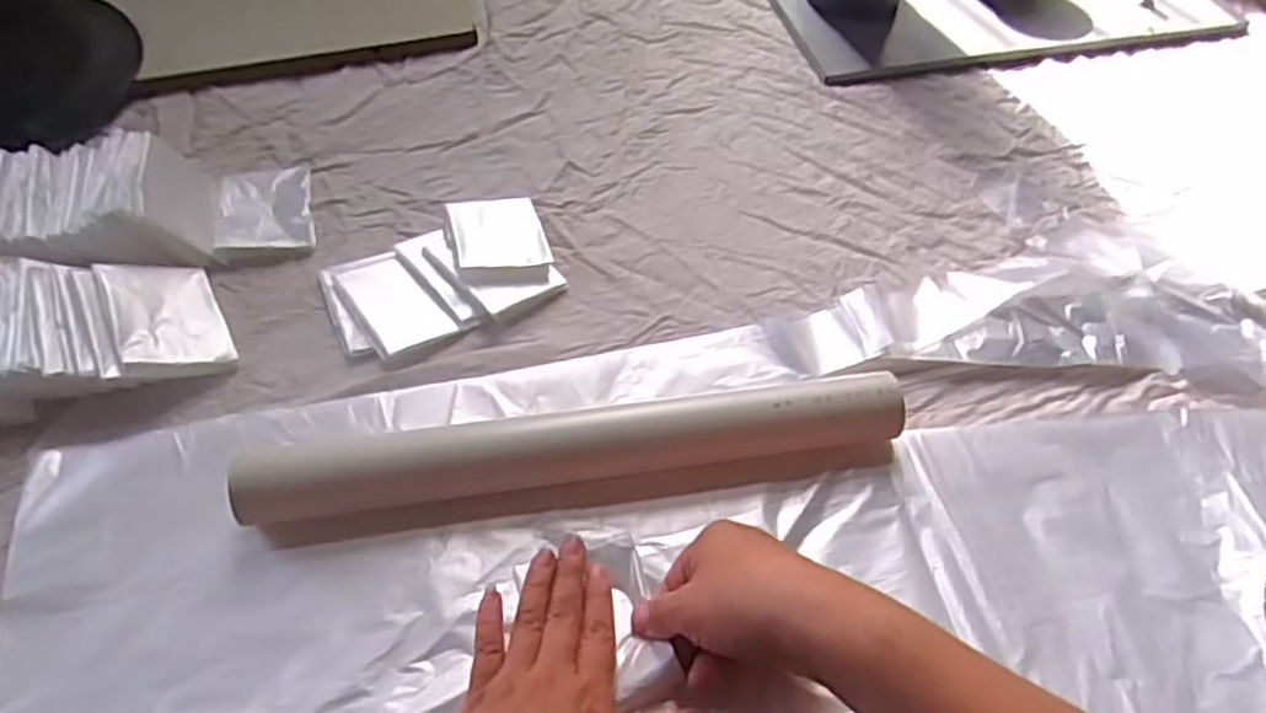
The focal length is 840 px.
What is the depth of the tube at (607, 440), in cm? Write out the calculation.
Opposite edges: (228, 491), (906, 406)
True size ≈ 37.9 cm
Size in the image = sqrt((906 - 228)^2 + (491 - 406)^2) = 683 px
Distance = focal length * true size / size in the image = 840 * 37.9 / 683 = 46.6 cm
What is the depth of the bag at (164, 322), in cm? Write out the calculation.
Opposite edges: (92, 266), (235, 366)
True size ≈ 10.9 cm
Size in the image = sqrt((235 - 92)^2 + (366 - 266)^2) = 174 px
Distance = focal length * true size / size in the image = 840 * 10.9 / 174 = 52.6 cm
